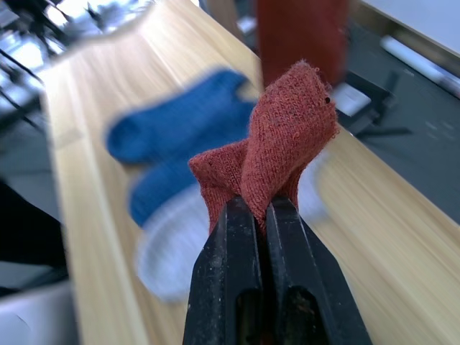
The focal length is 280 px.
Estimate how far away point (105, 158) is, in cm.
32.2
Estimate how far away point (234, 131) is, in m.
0.300
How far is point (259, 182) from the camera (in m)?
0.087
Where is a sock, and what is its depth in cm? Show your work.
Position in the image: (154, 133)
Edge pixels: (112, 154), (235, 93)
Apparent size = sqrt((235 - 112)**2 + (154 - 93)**2) = 137 px
True size ~ 15.5 cm
Depth = focal length * true size / apparent size = 280 * 15.5 / 137 = 31.7 cm
